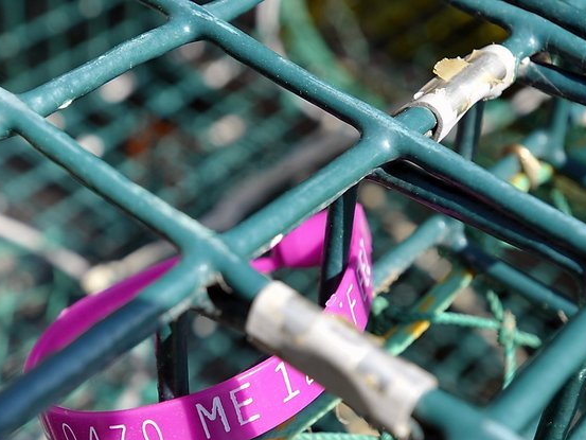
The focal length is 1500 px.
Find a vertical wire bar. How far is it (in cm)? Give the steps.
Location: (337, 242)
Endpoints: (322, 303), (352, 187)
Apparent size = √((352 - 322)² + (303 - 187)²) = 120 px
Actual size ≈ 2.2 cm
Distance from the camera = focal length × actual size / apparent size = 1500 × 2.2 / 120 = 27.5 cm
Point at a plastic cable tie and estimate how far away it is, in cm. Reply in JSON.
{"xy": [215, 402], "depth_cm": 25.4}
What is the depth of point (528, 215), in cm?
23.1
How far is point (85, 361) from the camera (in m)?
0.209
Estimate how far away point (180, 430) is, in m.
0.256
